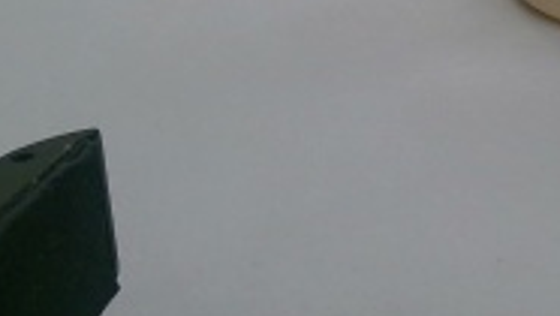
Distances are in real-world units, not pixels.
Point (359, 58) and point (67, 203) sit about 22.3 centimeters from each other.
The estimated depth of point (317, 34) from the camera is 31.3 centimeters.
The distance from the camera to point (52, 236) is 8.2 centimeters.
